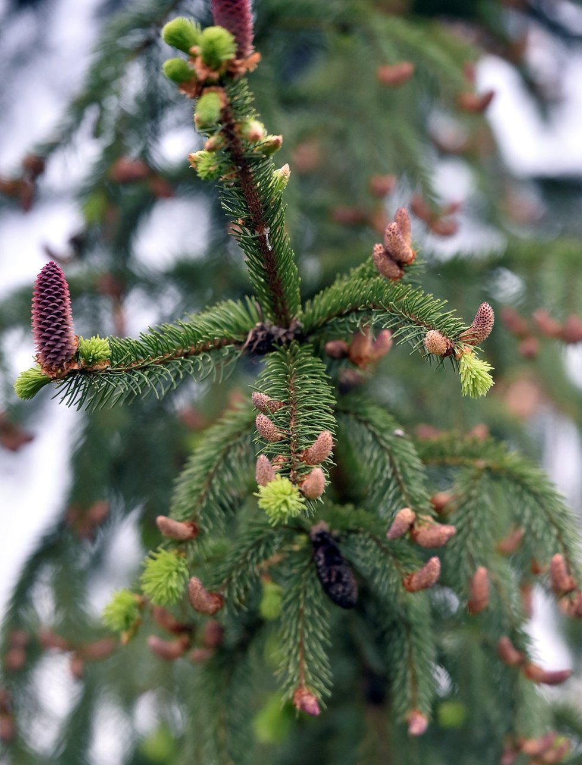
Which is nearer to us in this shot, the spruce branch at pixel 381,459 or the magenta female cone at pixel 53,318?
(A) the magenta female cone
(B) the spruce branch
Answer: A
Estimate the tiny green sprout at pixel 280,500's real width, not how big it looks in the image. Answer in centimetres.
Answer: 1.8 centimeters.
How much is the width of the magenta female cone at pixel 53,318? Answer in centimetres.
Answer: 1.6 centimeters.
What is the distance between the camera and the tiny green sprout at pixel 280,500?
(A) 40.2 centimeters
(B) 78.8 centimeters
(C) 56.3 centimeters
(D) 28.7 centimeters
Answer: A
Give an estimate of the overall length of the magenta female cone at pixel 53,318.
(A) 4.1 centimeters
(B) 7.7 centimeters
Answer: A
